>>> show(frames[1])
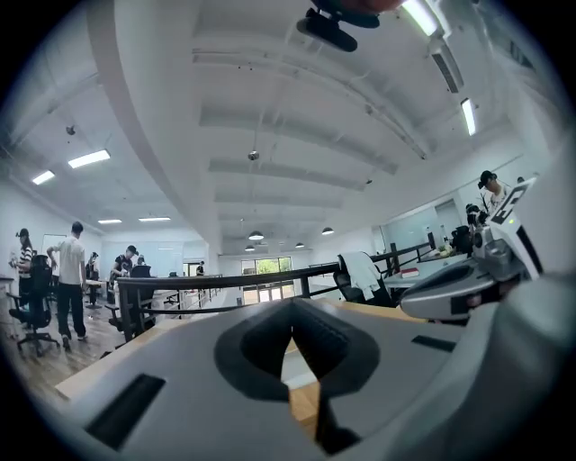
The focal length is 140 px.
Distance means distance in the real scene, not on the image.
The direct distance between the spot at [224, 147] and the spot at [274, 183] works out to 1.8 m.
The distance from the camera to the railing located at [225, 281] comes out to 0.9 m.
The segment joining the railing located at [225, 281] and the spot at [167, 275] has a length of 4.5 m.
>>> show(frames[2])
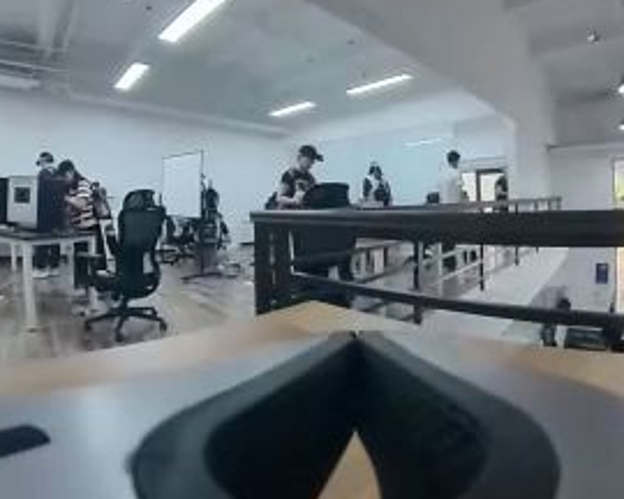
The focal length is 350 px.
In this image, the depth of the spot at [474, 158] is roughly 4.6 m.
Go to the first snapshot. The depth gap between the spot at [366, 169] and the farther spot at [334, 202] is 1.9 m.
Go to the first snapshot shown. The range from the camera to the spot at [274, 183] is 4.1 m.
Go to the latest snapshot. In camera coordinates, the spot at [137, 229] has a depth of 2.7 m.
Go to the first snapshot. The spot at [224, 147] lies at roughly 2.6 m from the camera.
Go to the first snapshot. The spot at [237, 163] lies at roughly 3.2 m from the camera.
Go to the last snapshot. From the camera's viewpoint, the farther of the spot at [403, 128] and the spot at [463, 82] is the spot at [403, 128].
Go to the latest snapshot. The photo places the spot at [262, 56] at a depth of 5.1 m.
